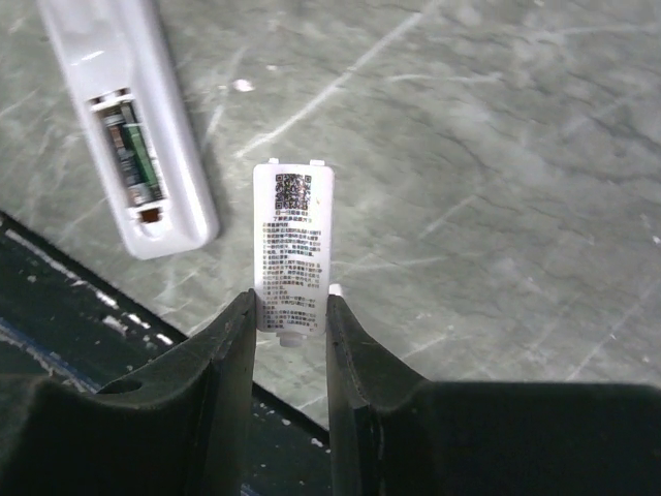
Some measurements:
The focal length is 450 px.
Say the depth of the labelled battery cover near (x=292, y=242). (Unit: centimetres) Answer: 13.7
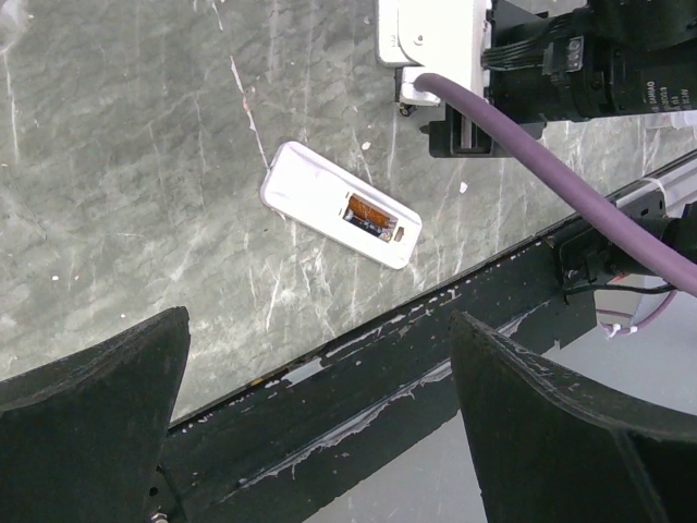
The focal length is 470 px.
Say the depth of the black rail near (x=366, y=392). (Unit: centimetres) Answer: 39.0
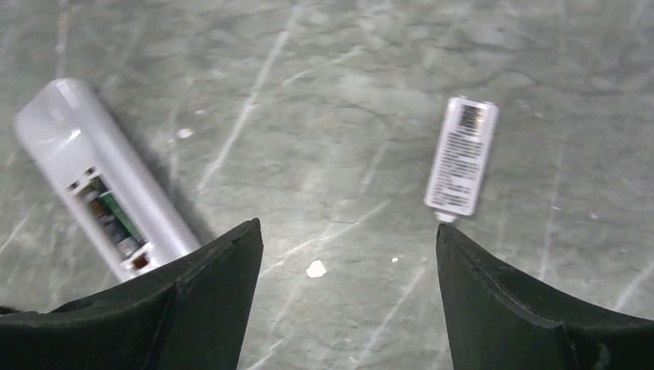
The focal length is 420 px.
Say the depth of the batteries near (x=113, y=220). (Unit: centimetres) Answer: 23.8
